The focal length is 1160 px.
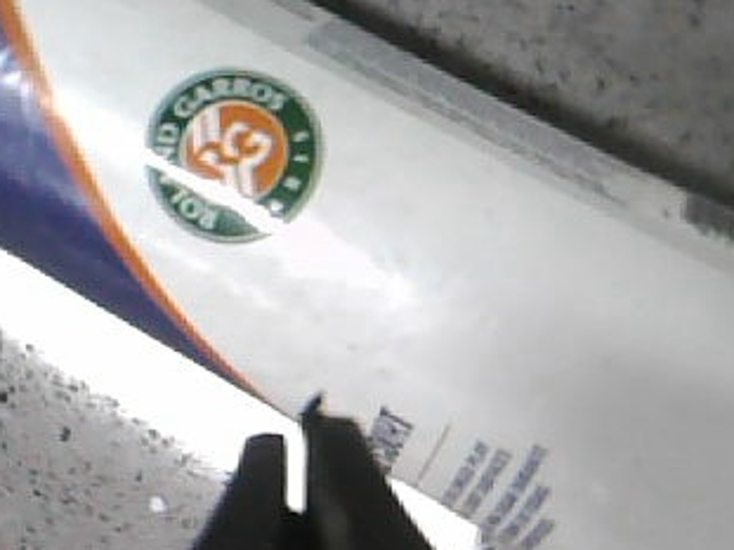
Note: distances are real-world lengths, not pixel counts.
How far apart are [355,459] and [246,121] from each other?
0.328ft

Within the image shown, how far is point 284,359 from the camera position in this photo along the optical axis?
0.661ft

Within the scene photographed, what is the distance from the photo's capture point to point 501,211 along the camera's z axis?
0.638 ft

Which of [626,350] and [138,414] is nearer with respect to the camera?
[626,350]

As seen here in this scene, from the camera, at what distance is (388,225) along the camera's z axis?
193 mm

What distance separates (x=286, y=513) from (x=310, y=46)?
122mm

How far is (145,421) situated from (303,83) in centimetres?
10.3

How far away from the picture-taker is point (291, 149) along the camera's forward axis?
0.19 meters

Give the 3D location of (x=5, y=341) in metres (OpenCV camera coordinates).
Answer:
(-0.084, 0.016, 0.268)

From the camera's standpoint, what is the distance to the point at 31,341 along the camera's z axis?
26.8 centimetres

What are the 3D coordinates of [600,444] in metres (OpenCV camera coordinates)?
(0.037, 0.027, 0.192)

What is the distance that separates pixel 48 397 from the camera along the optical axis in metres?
0.27

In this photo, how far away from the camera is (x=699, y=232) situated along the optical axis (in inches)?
7.92

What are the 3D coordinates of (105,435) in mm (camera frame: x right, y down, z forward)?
(-60, 37, 266)

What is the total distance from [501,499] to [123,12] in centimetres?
10.5

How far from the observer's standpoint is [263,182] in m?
0.19

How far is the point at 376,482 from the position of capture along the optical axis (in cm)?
10.1

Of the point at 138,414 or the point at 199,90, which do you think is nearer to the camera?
the point at 199,90

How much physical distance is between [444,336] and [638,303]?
3.1 centimetres

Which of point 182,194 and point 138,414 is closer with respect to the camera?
point 182,194

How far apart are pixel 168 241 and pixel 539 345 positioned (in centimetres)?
6.4
